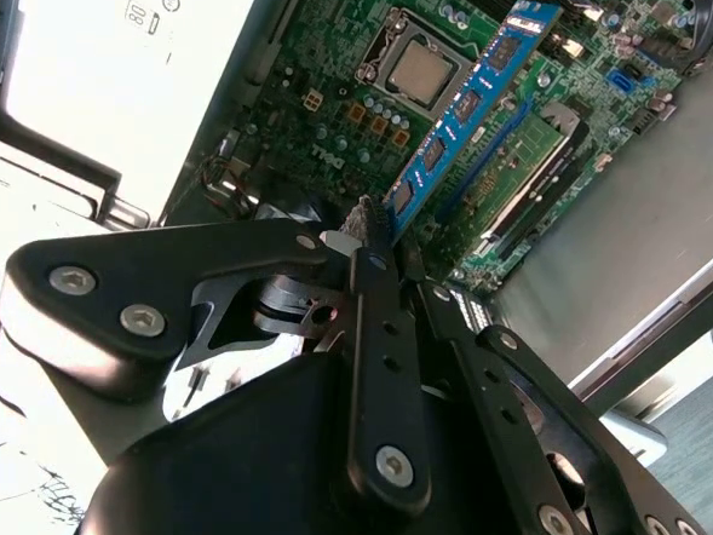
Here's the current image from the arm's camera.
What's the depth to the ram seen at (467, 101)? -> 15.0 cm
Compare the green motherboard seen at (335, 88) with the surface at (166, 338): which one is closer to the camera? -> the surface at (166, 338)
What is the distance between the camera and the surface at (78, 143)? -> 20.1 cm
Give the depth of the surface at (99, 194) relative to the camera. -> 20.4 cm
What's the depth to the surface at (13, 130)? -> 19.6 cm
